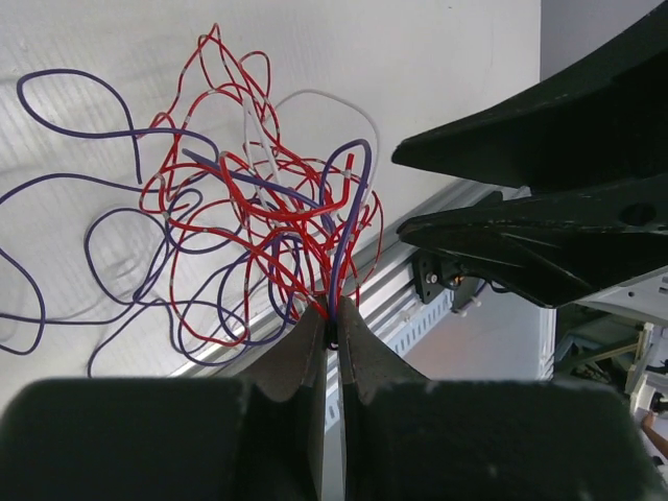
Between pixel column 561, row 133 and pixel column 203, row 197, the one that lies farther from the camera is pixel column 203, row 197.
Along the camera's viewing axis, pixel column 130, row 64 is 23.2cm out.
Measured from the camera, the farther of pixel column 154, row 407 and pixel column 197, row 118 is pixel column 197, row 118.
